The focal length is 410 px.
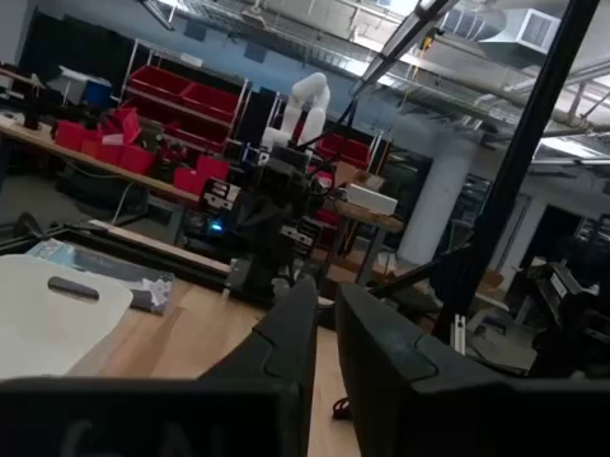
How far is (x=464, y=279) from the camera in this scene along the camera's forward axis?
785 mm

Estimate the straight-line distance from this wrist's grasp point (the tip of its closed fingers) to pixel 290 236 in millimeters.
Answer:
491

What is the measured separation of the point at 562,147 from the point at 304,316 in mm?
6169

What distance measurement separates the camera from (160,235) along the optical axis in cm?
332.6

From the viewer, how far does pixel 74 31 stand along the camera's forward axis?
4.778 metres

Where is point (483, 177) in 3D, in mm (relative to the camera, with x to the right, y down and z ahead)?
(2223, -641, 5178)

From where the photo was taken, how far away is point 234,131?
15.712 ft

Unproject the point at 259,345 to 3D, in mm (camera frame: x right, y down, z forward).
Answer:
(-8, 20, 69)

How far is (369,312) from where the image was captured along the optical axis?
0.280ft

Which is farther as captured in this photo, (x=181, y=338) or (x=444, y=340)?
(x=444, y=340)

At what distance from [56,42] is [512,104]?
5418mm

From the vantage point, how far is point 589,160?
5.021 m

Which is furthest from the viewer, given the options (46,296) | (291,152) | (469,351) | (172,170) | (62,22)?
(62,22)

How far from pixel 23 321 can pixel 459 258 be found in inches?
27.31

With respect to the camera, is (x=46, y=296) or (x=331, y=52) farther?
(x=331, y=52)

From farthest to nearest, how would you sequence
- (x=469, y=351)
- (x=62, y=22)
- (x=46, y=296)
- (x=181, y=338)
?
(x=62, y=22) → (x=469, y=351) → (x=181, y=338) → (x=46, y=296)

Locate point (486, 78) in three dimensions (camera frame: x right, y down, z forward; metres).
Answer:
(2.069, -1.724, 4.750)

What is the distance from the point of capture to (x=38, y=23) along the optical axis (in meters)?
4.747

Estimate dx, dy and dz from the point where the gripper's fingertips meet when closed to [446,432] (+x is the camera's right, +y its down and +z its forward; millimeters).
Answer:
(10, 5, -58)

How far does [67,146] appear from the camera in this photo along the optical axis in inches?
91.76

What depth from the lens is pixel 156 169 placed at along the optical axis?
93.98 inches

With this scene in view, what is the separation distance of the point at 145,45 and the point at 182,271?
4988 millimetres

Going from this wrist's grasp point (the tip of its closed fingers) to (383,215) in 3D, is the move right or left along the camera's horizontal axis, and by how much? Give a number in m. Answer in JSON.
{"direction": "right", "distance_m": 0.467}

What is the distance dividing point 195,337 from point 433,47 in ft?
16.398

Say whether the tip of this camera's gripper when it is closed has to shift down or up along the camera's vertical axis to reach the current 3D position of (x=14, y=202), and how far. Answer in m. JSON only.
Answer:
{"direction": "up", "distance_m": 0.234}

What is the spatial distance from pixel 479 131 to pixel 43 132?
4.709 m

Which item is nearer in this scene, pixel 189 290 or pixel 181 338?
pixel 181 338
